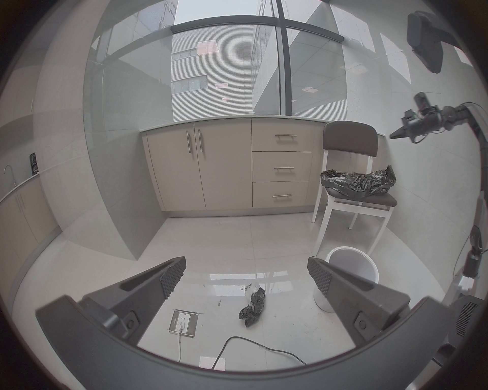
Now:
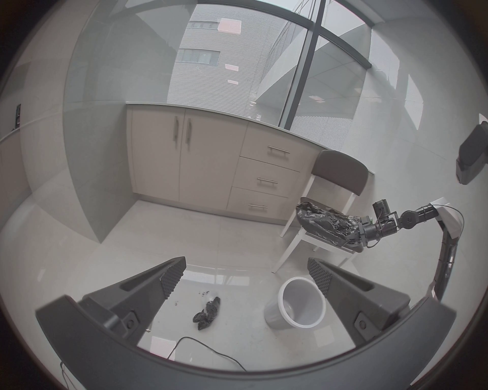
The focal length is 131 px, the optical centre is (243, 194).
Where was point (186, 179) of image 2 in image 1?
[209, 186]
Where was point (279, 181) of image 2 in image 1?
[295, 166]
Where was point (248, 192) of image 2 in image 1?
[269, 184]
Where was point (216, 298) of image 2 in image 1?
[260, 289]
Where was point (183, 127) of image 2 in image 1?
[195, 138]
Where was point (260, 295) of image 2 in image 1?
[305, 280]
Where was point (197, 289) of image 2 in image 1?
[239, 286]
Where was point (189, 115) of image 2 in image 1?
[198, 127]
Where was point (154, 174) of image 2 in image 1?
[179, 188]
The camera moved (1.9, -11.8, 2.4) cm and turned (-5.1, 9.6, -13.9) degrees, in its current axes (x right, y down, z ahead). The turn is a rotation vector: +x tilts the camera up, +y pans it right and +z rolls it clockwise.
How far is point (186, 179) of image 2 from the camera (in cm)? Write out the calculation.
Match in image 1: (209, 186)
Lens distortion: small
With the camera's turn undone = (209, 186) rotated by (5.1, -9.6, 13.9) degrees = (189, 162)
Shift in y = 162 - 179 = -17 px
Pixels from centre = 162 - 194 = -32 px
Depth = (focal length × move down - pixels from centre × move ahead) / shift = (131 × (-11.8) - (-32) × 2.4) / (-17) = (-1545.8 - (-76.8)) / (-17) = -1469 / (-17) = 86.4 cm
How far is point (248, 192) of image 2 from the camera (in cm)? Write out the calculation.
Match in image 1: (269, 184)
Lens distortion: small
With the camera's turn undone = (269, 184) rotated by (5.1, -9.6, 13.9) degrees = (250, 176)
Shift in y = 176 - 192 = -16 px
Pixels from centre = 176 - 194 = -18 px
Depth = (focal length × move down - pixels from centre × move ahead) / shift = (131 × (-11.8) - (-18) × 2.4) / (-16) = (-1545.8 - (-43.2)) / (-16) = -1502.6 / (-16) = 93.9 cm
